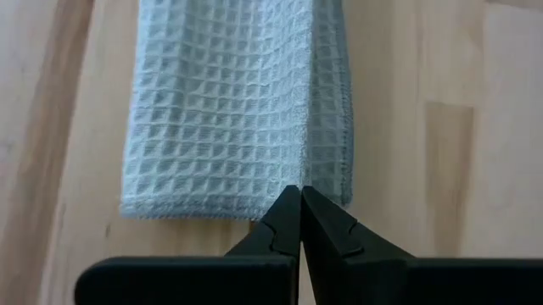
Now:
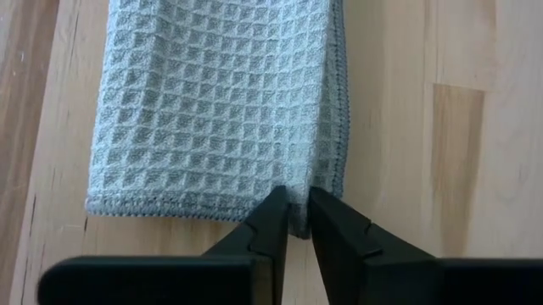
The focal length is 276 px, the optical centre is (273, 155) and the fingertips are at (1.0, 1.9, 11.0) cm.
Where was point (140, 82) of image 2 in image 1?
[166, 101]
